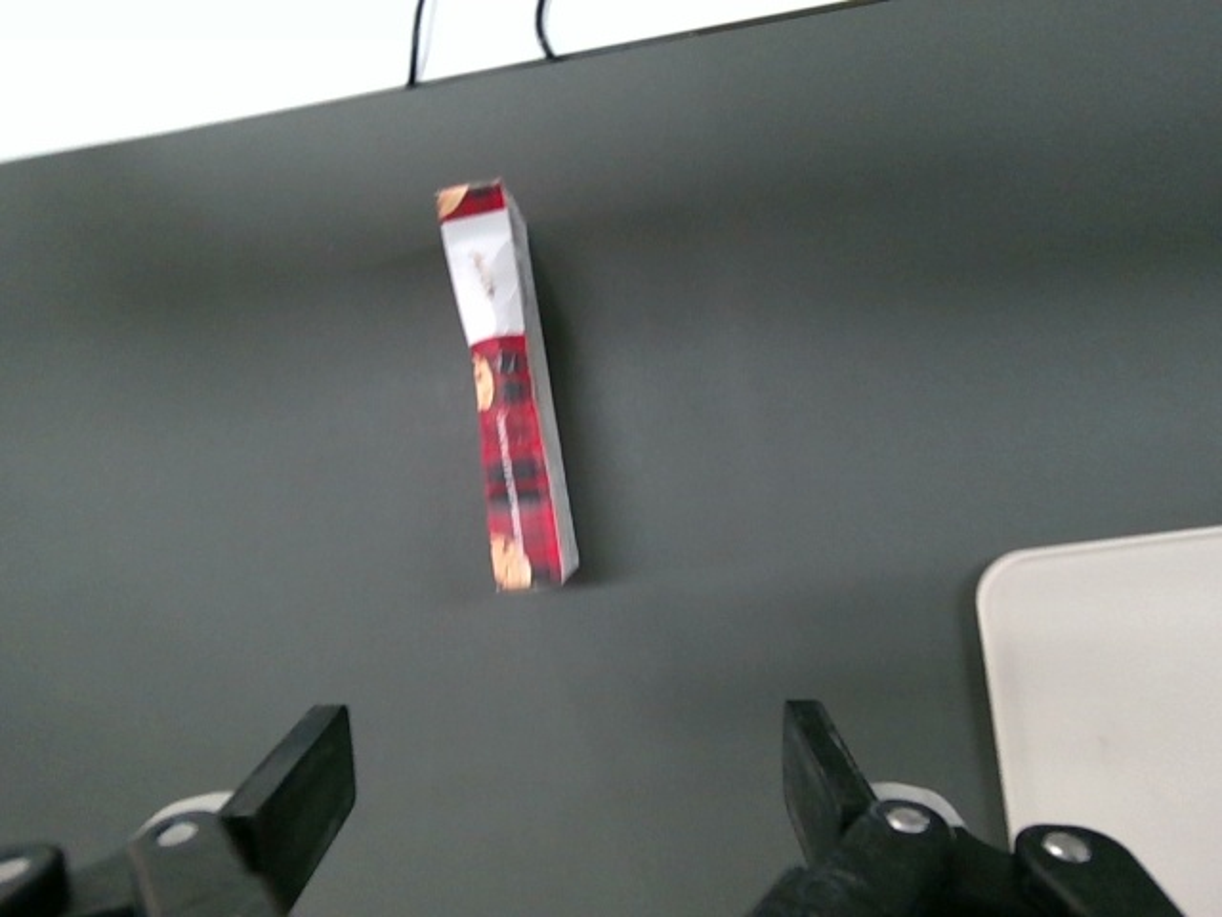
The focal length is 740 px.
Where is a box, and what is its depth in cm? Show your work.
Location: (512, 444)
Edges: (477, 184), (539, 586)
Apparent size = √((539 - 477)² + (586 - 184)²) = 407 px
Real size ≈ 23.9 cm
Depth = focal length · real size / apparent size = 740 · 23.9 / 407 = 43.5 cm
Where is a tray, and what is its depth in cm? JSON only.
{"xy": [1119, 705], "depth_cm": 46.8}
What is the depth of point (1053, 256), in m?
0.483
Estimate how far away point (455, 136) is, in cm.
52.0
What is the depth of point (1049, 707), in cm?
47.1
